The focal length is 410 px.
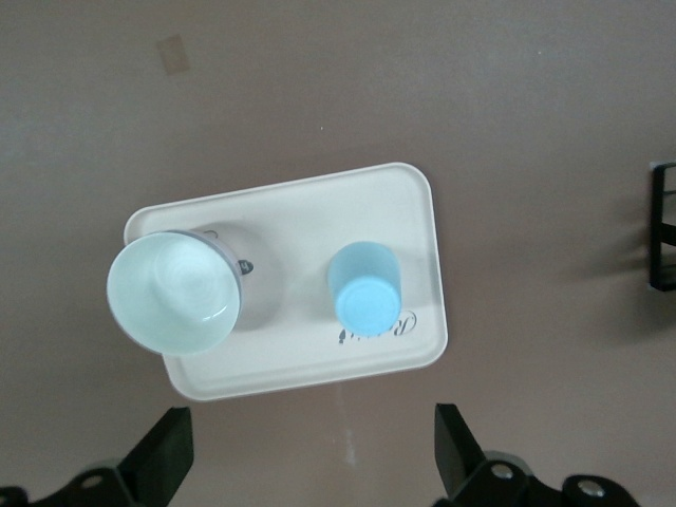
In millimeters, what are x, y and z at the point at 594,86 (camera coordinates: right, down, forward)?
(234, -159, 376)

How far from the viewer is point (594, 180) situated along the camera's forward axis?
400 millimetres

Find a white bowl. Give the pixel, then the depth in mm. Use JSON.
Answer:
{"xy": [171, 292], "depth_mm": 411}

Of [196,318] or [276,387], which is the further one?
[276,387]

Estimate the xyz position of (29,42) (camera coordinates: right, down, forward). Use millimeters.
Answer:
(-278, -192, 363)

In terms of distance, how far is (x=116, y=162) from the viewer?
392 mm

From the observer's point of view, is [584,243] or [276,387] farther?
[276,387]

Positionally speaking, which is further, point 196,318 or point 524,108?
point 196,318

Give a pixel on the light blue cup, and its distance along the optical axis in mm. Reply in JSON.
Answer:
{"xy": [364, 286], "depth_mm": 333}

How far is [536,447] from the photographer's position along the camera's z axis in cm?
48.6

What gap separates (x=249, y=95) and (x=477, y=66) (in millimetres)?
210

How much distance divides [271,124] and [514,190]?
0.801 ft

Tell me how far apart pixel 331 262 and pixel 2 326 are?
14.30 inches

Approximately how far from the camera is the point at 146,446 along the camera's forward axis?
4.75 inches

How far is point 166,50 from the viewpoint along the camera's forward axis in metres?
0.365

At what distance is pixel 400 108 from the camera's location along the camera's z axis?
380 millimetres

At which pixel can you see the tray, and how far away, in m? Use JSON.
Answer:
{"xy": [417, 211], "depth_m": 0.406}

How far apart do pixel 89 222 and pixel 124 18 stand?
7.58 inches

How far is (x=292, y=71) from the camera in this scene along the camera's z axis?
14.58 inches

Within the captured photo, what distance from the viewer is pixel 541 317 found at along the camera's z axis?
0.440 m
